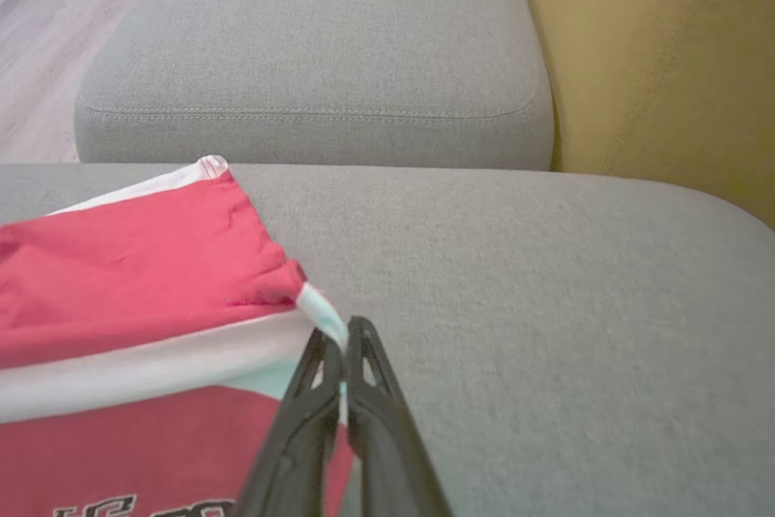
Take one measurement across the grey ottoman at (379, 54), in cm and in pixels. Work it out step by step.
Actual span ≈ 51.1 cm
Edge pixels: (101, 50), (541, 57)
Span in pixels = √((541 − 101)² + (57 − 50)²) = 440 px
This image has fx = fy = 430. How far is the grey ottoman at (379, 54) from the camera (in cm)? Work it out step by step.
Distance = focal length × actual span ÷ span in pixels = 430 × 51.1 ÷ 440 = 49.9 cm
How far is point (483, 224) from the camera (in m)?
0.299
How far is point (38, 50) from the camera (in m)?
1.242
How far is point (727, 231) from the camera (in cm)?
30.1
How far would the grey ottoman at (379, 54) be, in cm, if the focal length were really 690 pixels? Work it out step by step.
Distance = focal length × actual span ÷ span in pixels = 690 × 51.1 ÷ 440 = 80.1 cm
